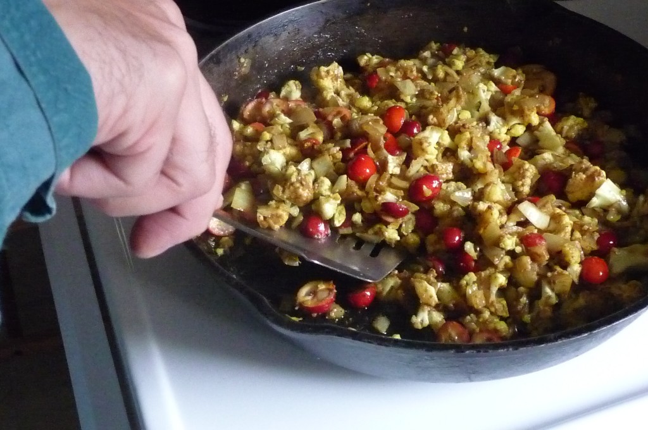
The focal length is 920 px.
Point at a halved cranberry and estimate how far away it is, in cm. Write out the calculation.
Location: (316, 296)
Edge pixels: (297, 304), (335, 289)
Size in pixels = sqrt((335 - 297)^2 + (304 - 289)^2) = 41 px
Real size: about 2.2 cm
Depth = focal length * real size / size in pixels = 920 * 2.2 / 41 = 49.4 cm
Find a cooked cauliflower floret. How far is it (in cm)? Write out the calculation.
Location: (584, 181)
Edge pixels: (569, 200), (595, 165)
Size in pixels = sqrt((595 - 569)^2 + (200 - 165)^2) = 44 px
Real size: about 2.6 cm
Depth = focal length * real size / size in pixels = 920 * 2.6 / 44 = 54.4 cm
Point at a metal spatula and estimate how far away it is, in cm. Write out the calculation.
Location: (329, 249)
Edge pixels: (214, 215), (395, 267)
Size in pixels = sqrt((395 - 214)^2 + (267 - 215)^2) = 188 px
Real size: about 10.7 cm
Depth = focal length * real size / size in pixels = 920 * 10.7 / 188 = 52.4 cm
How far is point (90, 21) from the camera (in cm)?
35.5
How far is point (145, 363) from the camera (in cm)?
47.8
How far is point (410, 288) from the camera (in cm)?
51.1
